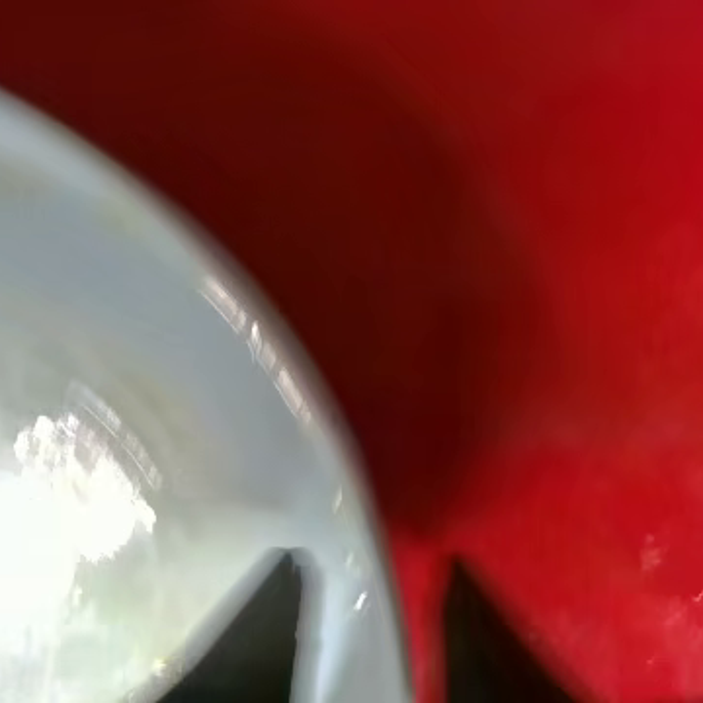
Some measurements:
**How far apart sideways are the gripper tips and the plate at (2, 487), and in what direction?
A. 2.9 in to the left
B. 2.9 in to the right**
A

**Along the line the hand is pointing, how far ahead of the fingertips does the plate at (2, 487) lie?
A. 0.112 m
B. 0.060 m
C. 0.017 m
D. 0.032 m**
D

